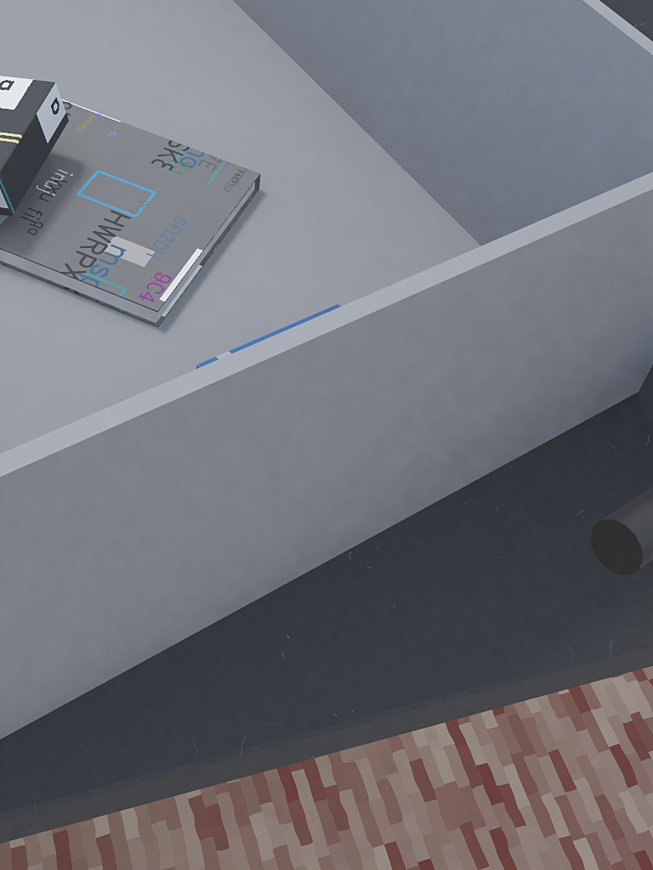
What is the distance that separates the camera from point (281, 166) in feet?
2.229

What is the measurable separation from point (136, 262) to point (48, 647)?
0.812 feet

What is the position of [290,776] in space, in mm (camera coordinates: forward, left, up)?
(1352, 43, -409)

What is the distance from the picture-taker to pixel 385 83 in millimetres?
671

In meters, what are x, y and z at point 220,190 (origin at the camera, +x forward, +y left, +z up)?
(0.642, 0.060, 0.139)

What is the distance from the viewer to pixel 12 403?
0.551 meters

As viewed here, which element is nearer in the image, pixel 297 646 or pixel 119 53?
pixel 297 646

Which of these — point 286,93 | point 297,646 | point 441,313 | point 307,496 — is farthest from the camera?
point 286,93

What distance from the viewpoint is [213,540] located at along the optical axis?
438mm

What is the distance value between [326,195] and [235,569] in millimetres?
284

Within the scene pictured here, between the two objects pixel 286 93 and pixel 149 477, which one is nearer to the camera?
pixel 149 477

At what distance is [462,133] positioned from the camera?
630mm

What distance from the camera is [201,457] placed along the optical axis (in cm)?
38.7

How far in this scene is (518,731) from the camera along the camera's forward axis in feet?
4.659

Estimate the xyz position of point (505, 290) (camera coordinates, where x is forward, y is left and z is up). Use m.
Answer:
(0.431, -0.068, 0.055)

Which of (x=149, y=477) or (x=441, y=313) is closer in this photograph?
(x=149, y=477)

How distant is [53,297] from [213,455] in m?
0.243

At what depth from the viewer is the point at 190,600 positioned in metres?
0.464

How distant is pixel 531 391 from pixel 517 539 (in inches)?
2.90

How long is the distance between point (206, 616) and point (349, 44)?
37.8cm

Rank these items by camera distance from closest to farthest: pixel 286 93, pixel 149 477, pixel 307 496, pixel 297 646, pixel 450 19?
pixel 149 477 < pixel 307 496 < pixel 297 646 < pixel 450 19 < pixel 286 93

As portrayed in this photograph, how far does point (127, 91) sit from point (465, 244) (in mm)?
235

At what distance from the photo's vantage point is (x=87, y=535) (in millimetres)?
380
